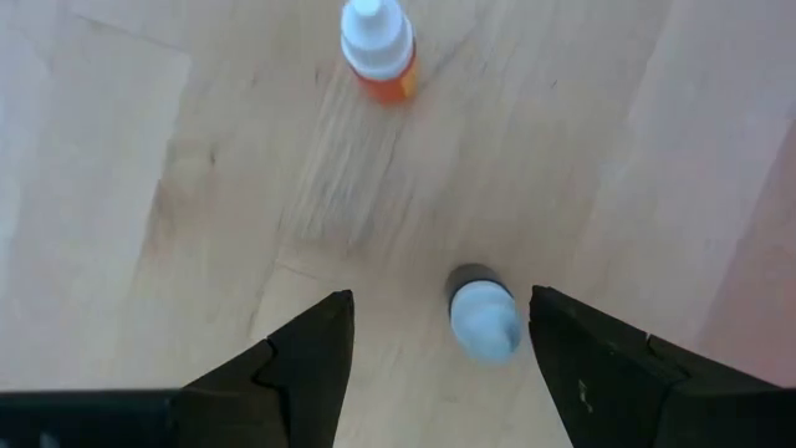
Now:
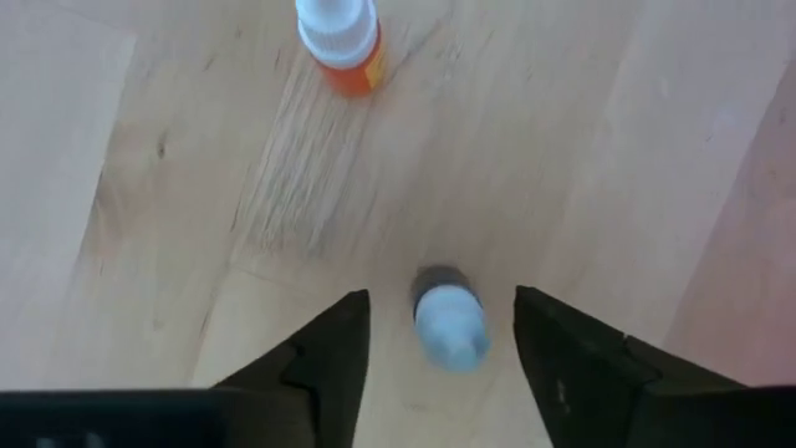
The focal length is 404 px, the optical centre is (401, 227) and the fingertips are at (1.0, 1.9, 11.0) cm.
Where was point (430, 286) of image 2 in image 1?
[465, 282]
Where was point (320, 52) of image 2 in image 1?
[360, 67]
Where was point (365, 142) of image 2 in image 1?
[400, 147]
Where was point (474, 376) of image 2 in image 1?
[507, 370]
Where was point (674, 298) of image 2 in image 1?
[705, 295]
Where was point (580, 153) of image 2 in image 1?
[605, 156]
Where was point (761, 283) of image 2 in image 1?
out of view
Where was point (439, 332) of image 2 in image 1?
[474, 327]
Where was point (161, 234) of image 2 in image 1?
[212, 236]
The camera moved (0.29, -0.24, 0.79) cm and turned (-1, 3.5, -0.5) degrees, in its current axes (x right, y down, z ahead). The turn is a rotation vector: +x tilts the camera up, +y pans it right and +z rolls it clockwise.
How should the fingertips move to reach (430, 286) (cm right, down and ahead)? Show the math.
Same point in image 1: (465, 282)
Lens distortion: small
Without the rotation = (465, 282) rotated by (1, -3.5, 0.5) degrees = (439, 275)
Shift in y = 275 − 286 = -11 px
Pixels from centre = 275 − 227 = 48 px
Depth = (focal length × move down − pixels from centre × move ahead) ÷ shift = (404 × (-0.24) − 48 × 0.79) ÷ (-11) = (-96.96 − 37.92) ÷ (-11) = -134.88 ÷ (-11) = 12.3 cm
Right of the camera = (x − centre x) × depth ÷ focal length = (430 − 401) × 12.3 ÷ 404 = 0.9 cm
Down from the camera = (y − centre y) × depth ÷ focal length = (286 − 227) × 12.3 ÷ 404 = 1.8 cm
From the fingertips = (right, down, depth) − fingertips = (0.9, 1.8, 12.3) − (1.0, 1.9, 11.0) = (-0.1, -0.1, 1.3) cm
Between the fingers? maybe
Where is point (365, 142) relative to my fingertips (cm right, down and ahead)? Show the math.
Same point in image 1: (400, 147)
Lens distortion: small, but the shift is too small to rely on once the turn is undone
Depth by eye ≈ 12.5 cm
Right of the camera = (x − centre x) × depth ÷ focal length = (365 − 401) × 12.5 ÷ 404 = -1.1 cm
Down from the camera = (y − centre y) × depth ÷ focal length = (142 − 227) × 12.5 ÷ 404 = -2.6 cm
From the fingertips = (right, down, depth) − fingertips = (-1.1, -2.6, 12.5) − (1.0, 1.9, 11.0) = (-2.1, -4.5, 1.5) cm
Between the fingers? no
